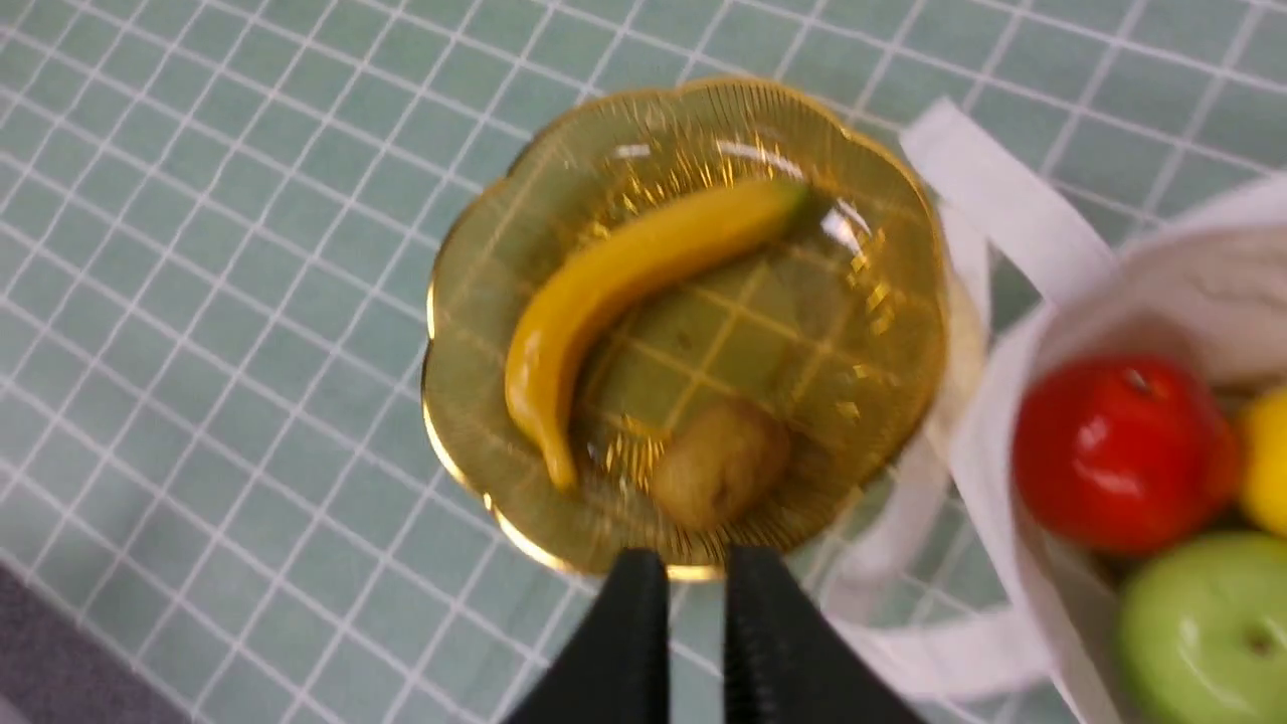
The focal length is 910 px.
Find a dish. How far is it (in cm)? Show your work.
Position in the image: (905, 332)
Endpoints: (498, 524), (871, 139)
Span in pixels = sqrt((871 - 498)**2 + (524 - 139)**2) = 536 px
Real span ~ 23.0 cm
Depth = focal length * real span / span in pixels = 910 * 23.0 / 536 = 39.0 cm
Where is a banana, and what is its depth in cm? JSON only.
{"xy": [622, 281], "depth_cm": 41.0}
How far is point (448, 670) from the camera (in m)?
0.411
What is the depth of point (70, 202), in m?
0.519
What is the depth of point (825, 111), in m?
0.406
